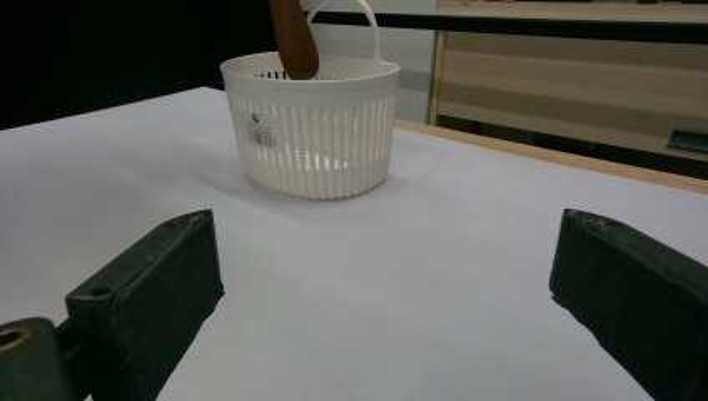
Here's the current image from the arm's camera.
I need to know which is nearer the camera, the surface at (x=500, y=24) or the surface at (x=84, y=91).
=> surface at (x=84, y=91)
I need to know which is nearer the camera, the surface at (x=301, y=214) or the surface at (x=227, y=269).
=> surface at (x=227, y=269)
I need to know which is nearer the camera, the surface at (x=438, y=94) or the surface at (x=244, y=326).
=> surface at (x=244, y=326)
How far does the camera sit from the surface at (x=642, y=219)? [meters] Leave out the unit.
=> 0.288
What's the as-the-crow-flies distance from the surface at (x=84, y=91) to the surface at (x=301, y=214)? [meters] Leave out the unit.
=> 0.864
